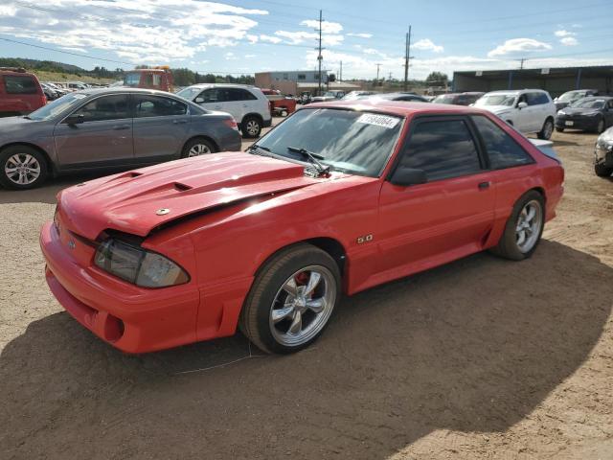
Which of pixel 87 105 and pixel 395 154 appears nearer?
pixel 395 154

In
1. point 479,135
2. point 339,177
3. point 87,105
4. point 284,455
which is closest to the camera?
point 284,455

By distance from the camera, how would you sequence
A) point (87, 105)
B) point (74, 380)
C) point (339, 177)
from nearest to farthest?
point (74, 380), point (339, 177), point (87, 105)

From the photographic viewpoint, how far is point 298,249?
2.77 metres

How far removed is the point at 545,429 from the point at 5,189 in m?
7.59

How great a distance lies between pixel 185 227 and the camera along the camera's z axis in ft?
7.97

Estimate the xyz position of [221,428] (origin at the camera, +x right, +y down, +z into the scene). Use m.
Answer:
(-0.42, 0.98, 2.28)

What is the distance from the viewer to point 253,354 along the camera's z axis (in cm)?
291

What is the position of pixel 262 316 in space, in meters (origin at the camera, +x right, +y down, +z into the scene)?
(-0.25, 0.50, 2.67)

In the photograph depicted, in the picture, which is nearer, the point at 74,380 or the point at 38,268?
the point at 74,380

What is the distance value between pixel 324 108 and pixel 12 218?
4084mm

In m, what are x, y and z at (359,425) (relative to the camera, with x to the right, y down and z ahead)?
(0.27, 0.98, 2.34)

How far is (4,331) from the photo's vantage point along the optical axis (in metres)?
3.07

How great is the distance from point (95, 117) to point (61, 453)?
6.24m

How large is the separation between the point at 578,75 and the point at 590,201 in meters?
46.4

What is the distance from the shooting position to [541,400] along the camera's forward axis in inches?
102

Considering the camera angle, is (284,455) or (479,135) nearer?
(284,455)

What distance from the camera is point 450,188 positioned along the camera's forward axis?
3.61 metres

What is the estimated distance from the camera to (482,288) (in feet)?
12.9

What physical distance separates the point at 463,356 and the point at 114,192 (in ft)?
8.02

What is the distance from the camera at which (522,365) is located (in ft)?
9.53

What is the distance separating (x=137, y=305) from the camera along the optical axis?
228 cm

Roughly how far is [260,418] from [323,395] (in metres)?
0.38
